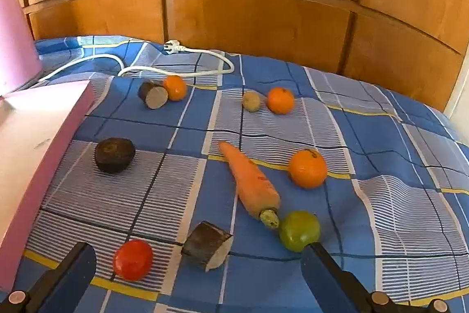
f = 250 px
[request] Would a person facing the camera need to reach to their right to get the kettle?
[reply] yes
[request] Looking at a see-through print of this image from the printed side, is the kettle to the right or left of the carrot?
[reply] left
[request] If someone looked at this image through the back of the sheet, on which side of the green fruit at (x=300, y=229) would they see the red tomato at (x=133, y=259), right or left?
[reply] right
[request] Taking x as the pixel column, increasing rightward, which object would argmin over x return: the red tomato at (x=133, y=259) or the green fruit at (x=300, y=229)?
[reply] the red tomato
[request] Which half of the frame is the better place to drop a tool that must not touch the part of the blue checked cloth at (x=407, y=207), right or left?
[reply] left
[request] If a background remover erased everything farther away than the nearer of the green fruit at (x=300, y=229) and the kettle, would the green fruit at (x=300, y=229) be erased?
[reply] no
